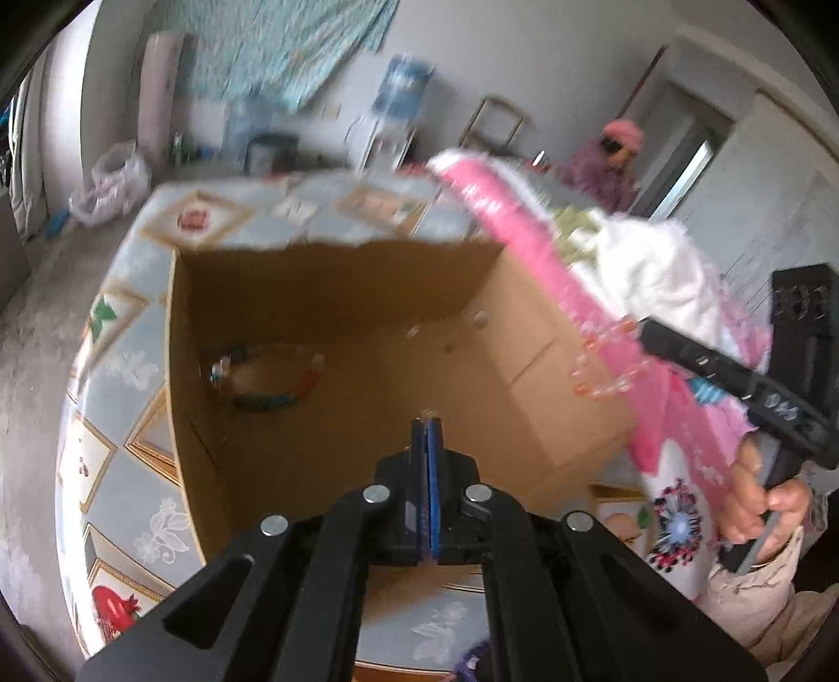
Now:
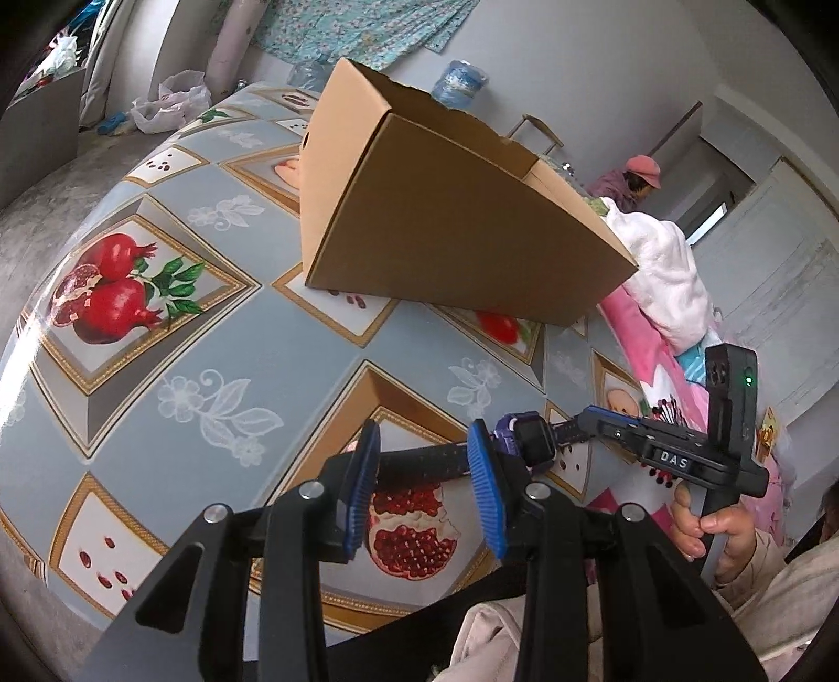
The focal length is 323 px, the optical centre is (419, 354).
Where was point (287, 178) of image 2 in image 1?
hidden
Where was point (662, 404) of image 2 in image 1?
[666, 494]
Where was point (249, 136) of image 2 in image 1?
[144, 358]
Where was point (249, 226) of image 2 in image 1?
[193, 549]
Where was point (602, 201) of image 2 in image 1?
[585, 213]
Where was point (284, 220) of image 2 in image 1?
hidden
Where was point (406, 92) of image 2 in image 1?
[287, 255]
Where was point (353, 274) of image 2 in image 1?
hidden
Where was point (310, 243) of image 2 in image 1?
hidden
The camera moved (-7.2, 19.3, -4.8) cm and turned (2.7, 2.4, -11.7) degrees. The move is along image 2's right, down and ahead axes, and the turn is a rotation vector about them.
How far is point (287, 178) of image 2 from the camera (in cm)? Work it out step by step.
Same point in image 1: hidden, so can't triangulate
Estimated depth ≈ 23.8 cm
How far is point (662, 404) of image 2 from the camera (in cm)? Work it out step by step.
Same point in image 1: (666, 494)
Lens distortion: too large to triangulate
Estimated depth ≈ 36.0 cm
